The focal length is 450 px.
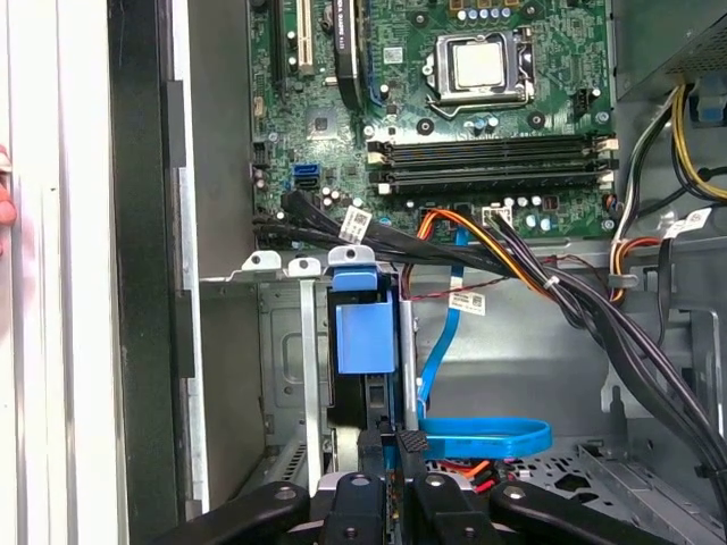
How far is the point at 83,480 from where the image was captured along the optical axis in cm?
34.5

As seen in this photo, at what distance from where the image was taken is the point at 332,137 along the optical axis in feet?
1.03

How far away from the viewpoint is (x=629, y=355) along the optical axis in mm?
209

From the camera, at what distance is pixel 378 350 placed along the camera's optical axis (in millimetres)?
171

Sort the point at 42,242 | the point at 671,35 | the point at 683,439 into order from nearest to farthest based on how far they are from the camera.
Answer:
1. the point at 683,439
2. the point at 671,35
3. the point at 42,242

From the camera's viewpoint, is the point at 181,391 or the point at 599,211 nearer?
the point at 181,391

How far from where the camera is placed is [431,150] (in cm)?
30.5

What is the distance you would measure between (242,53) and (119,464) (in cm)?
32.0

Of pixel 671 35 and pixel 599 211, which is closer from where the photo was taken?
pixel 671 35

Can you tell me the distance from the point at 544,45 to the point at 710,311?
20.3 cm

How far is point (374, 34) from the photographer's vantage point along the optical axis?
0.32m

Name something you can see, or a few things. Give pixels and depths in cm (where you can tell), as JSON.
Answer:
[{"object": "disk", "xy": [366, 334], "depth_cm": 17.1}, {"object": "drive cage", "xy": [298, 375]}]

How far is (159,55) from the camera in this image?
161 mm

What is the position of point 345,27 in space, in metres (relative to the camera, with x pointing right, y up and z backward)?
(-0.008, 0.137, -0.244)

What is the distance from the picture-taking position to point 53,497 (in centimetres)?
34.6

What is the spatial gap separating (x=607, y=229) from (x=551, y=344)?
0.09 m

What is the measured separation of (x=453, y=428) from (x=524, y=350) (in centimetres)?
17.2

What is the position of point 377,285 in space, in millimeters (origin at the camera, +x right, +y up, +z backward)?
(6, -3, -175)
